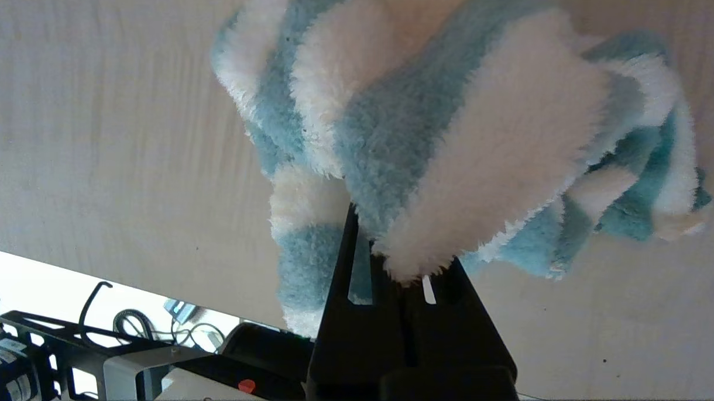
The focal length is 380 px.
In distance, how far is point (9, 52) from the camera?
0.334 meters

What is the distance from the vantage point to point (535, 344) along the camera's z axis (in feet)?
0.807

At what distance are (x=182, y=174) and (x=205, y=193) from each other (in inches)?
0.99

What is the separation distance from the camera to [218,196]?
0.298 meters

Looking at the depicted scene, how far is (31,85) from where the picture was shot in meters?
0.333

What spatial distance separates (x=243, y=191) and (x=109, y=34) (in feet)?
0.545

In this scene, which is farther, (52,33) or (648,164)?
(52,33)

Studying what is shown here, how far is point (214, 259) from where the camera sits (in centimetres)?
31.1

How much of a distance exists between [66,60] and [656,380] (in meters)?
0.494

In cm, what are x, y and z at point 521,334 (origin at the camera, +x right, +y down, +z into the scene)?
(10.9, 8.9, 24.8)

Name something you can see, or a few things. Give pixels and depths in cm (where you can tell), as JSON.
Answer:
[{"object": "tabletop", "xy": [101, 139], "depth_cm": 32.1}, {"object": "cloth", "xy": [452, 127]}]

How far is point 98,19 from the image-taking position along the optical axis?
30.0cm

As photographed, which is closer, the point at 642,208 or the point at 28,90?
the point at 642,208

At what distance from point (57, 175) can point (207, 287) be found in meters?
0.178

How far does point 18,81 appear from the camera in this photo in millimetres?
337

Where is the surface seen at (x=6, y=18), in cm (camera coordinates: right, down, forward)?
(-30.4, -15.8, 32.9)

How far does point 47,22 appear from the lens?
1.037 feet

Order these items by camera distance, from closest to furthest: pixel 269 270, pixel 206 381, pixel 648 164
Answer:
1. pixel 648 164
2. pixel 269 270
3. pixel 206 381
